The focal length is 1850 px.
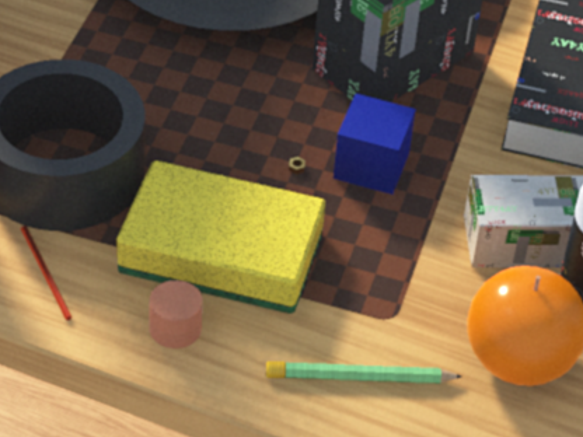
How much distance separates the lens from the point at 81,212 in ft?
3.65

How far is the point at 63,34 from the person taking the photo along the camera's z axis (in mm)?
1243

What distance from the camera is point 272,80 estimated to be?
122.3 cm

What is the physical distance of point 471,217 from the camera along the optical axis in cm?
111.9

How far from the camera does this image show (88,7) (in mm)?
1263

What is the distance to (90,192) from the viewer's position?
3.615ft

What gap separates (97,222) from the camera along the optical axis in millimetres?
1123

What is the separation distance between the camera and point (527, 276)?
3.392 ft

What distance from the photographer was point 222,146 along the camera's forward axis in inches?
46.36
